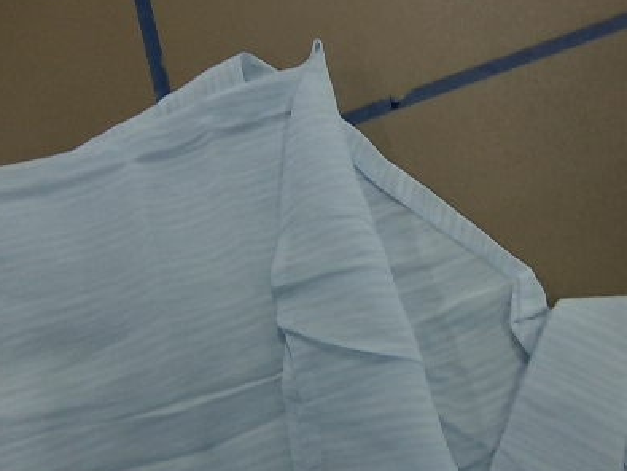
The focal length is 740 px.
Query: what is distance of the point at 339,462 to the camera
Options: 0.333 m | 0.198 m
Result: 0.333 m
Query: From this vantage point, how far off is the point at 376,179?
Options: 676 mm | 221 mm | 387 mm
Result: 387 mm
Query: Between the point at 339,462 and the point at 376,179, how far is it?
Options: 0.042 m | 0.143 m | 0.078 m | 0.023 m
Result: 0.143 m
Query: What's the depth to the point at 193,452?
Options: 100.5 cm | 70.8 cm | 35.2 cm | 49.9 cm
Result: 35.2 cm
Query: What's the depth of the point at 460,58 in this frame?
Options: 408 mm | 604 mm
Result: 408 mm
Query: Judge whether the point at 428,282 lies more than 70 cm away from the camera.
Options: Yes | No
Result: No
